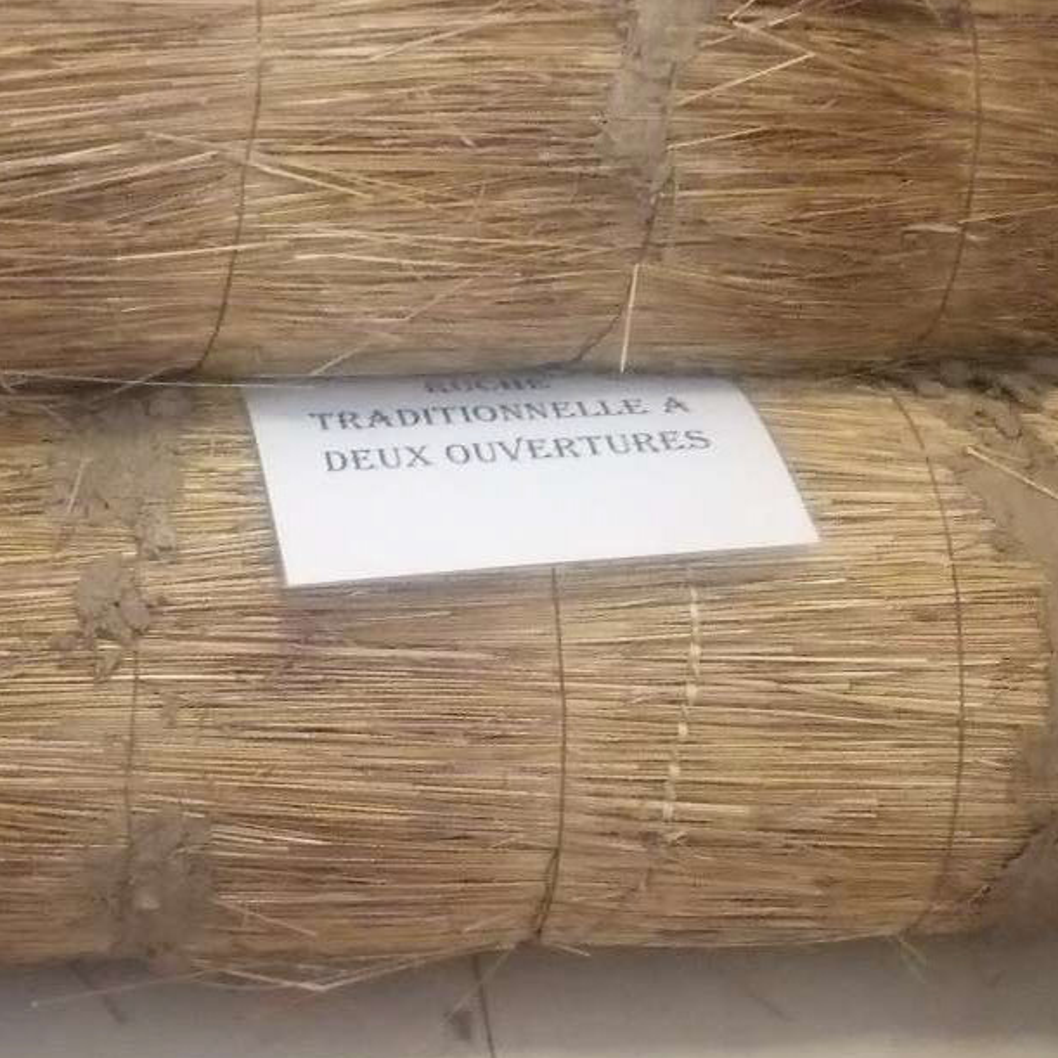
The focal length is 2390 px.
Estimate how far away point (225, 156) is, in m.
1.064
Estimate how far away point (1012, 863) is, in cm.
120.9
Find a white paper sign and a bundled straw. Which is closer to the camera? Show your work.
White paper sign: at (518, 470), depth ~ 116.7 cm
Bundled straw: at (21, 64), depth ~ 103.9 cm
Depths: 103.9 < 116.7
Closer: bundled straw
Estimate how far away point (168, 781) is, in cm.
113.7
